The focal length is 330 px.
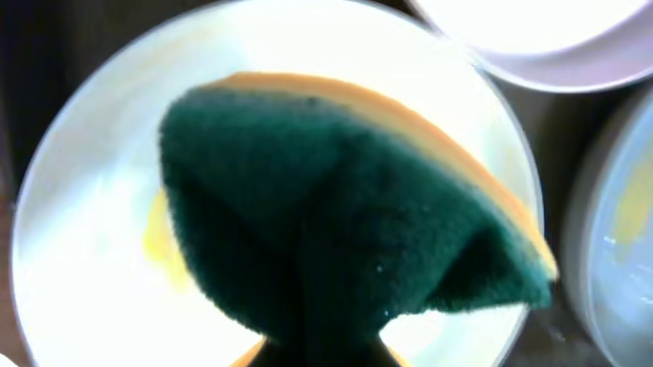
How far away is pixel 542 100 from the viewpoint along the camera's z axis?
0.482 feet

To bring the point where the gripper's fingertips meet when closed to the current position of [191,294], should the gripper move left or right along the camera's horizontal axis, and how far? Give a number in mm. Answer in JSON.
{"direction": "left", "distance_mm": 54}

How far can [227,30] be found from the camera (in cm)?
11.8

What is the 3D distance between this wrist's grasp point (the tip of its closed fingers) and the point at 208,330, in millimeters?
70

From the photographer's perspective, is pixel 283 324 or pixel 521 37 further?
pixel 521 37

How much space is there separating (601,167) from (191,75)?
19.0 cm

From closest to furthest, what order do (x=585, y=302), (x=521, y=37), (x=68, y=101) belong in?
(x=68, y=101), (x=521, y=37), (x=585, y=302)

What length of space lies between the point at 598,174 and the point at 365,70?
0.13 m

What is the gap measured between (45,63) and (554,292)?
0.24 meters

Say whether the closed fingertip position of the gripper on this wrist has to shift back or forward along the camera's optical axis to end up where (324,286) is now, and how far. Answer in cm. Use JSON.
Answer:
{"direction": "back", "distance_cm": 2.8}

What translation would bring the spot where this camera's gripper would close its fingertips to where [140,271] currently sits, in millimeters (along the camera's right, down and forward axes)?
(-72, 0, 33)

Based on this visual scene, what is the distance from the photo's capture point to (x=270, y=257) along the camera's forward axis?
0.238ft

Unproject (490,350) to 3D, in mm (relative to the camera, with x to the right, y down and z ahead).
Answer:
(83, 84, 167)

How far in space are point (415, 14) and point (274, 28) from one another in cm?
5.6

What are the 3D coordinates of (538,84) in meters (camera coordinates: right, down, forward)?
(0.090, -0.043, 0.140)

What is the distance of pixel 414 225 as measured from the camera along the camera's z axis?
0.213 ft

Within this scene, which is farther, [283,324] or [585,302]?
[585,302]

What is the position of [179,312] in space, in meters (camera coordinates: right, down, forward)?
(-0.060, 0.052, 0.134)

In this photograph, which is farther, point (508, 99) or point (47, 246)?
point (508, 99)

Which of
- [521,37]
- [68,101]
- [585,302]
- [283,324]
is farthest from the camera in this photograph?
[585,302]

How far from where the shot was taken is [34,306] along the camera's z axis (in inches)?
4.86

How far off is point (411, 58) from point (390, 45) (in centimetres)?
1.0

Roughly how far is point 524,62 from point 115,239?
18.2 cm

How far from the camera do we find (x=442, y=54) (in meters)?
0.13

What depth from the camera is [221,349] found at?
0.14m

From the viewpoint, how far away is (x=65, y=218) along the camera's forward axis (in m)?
0.12

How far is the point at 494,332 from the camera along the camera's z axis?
16.6cm
